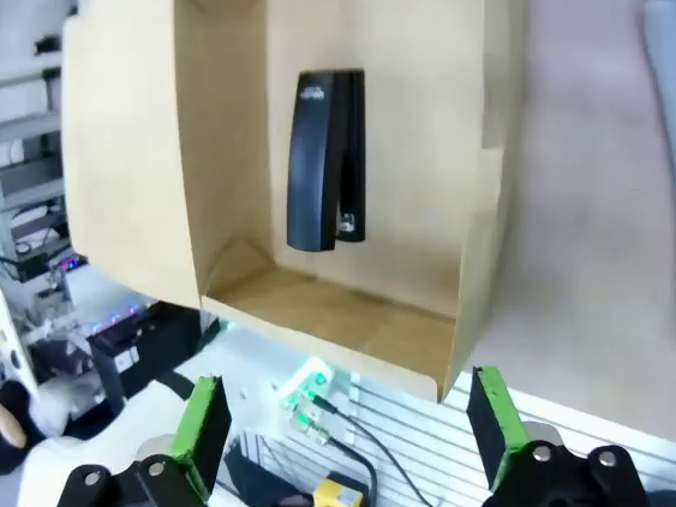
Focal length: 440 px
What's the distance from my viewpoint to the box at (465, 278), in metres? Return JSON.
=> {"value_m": 0.192}
